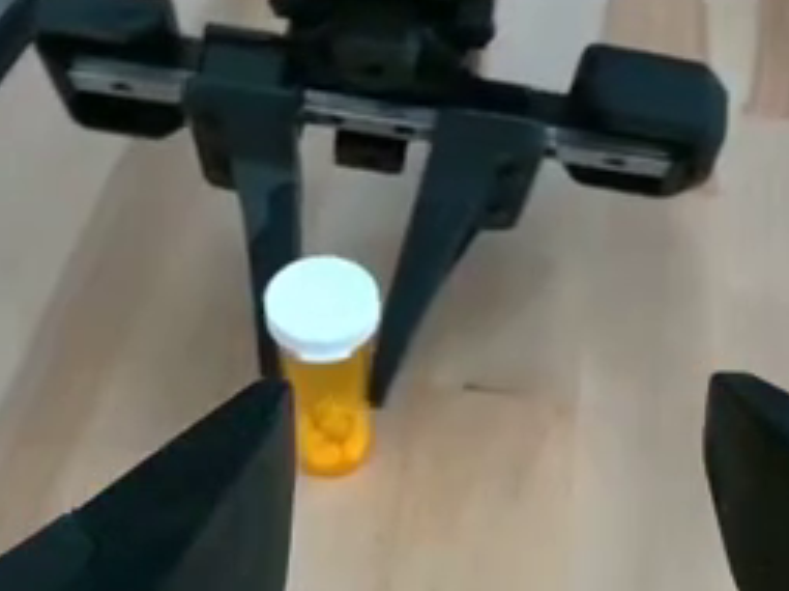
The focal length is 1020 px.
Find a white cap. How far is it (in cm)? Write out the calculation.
Pixel: (324, 306)
Endpoints: (265, 309), (380, 309)
Size in the image = 380 - 265 = 115 px
True size ≈ 2.5 cm
Distance from the camera = focal length * true size / size in the image = 1020 * 2.5 / 115 = 22.2 cm
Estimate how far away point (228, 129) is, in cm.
25.9
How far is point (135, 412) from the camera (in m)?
0.285
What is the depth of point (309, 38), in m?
0.266
